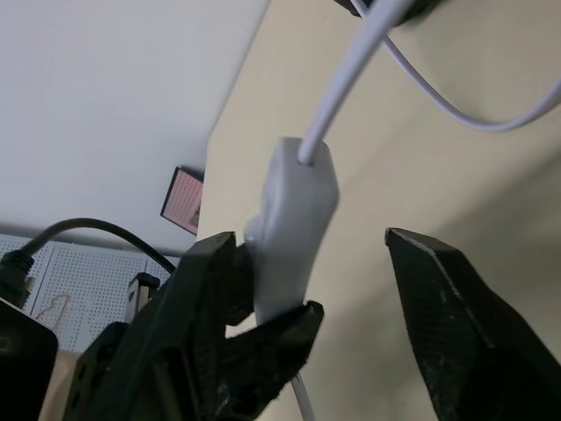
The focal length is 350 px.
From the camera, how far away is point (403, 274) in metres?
0.089

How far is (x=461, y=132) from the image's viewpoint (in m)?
0.159

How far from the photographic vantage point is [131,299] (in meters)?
0.136

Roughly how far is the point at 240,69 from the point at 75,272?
75.1cm

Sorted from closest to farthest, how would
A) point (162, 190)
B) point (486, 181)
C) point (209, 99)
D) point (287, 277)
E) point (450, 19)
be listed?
point (287, 277), point (486, 181), point (450, 19), point (209, 99), point (162, 190)

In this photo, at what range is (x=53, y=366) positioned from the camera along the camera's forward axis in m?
0.117

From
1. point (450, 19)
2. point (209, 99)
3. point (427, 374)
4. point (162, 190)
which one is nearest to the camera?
point (427, 374)

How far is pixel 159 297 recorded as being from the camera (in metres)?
0.068

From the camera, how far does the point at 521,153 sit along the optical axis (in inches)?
5.26

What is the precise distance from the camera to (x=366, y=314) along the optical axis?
0.189m

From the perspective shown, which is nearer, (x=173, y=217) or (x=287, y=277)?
(x=287, y=277)

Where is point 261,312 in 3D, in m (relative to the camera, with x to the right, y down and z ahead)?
(-0.004, 0.031, 0.106)

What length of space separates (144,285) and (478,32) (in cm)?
19.1

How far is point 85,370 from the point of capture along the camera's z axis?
0.385 feet

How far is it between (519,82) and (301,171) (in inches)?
4.61

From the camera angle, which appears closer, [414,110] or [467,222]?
[467,222]

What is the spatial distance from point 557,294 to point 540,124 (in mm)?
62

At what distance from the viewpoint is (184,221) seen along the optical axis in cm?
88.4

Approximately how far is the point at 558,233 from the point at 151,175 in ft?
2.715

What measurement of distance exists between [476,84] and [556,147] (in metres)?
0.050

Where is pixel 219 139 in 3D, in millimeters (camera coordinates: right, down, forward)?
(-114, -143, 703)

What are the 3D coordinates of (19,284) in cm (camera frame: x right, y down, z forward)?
(-9.3, 2.7, 12.4)

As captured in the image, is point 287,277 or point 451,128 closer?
point 287,277
